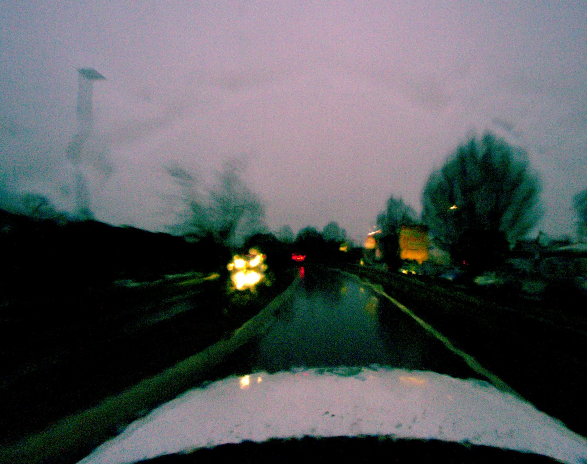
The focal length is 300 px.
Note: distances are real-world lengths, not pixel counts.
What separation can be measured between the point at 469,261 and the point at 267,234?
30.2 feet

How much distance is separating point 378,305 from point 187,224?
17.1 metres

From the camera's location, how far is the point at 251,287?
785 centimetres

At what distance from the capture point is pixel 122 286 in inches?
544

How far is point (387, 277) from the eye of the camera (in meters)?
14.6

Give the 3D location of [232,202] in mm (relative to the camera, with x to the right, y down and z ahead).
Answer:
(-1585, -763, 8409)

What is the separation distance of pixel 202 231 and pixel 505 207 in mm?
11045

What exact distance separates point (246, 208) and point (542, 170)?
453 inches

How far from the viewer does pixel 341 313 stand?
24.1 feet

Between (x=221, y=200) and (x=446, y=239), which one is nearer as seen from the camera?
(x=221, y=200)

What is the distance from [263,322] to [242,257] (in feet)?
6.26

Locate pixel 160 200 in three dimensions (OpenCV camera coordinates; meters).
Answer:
(-2.93, -0.67, 7.32)

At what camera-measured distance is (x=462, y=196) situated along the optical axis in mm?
12215

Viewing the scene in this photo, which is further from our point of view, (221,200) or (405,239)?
(405,239)

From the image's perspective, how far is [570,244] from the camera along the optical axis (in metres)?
47.1

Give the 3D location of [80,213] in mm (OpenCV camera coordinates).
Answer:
(-7664, -604, 12306)

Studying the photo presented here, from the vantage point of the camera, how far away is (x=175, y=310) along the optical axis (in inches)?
277

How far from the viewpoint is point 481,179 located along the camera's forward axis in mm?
12048

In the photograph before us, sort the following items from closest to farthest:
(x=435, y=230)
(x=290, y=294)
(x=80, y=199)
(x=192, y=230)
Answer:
(x=192, y=230), (x=290, y=294), (x=80, y=199), (x=435, y=230)

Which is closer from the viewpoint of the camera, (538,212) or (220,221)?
(220,221)

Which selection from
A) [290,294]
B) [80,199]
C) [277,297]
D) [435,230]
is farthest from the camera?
[435,230]

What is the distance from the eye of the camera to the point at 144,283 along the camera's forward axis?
633 inches

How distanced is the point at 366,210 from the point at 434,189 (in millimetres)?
9507
